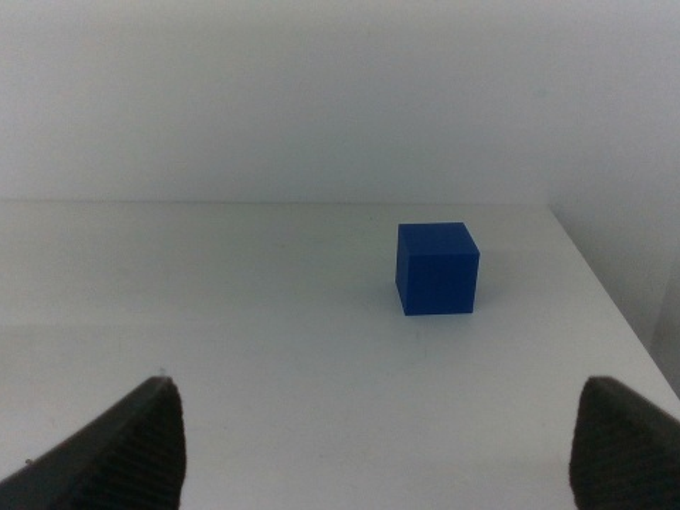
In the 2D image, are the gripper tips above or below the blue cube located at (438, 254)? below
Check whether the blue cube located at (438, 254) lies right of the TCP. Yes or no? yes
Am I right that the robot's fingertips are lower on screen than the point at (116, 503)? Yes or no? no
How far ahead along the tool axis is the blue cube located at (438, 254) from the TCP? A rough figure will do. approx. 32 centimeters
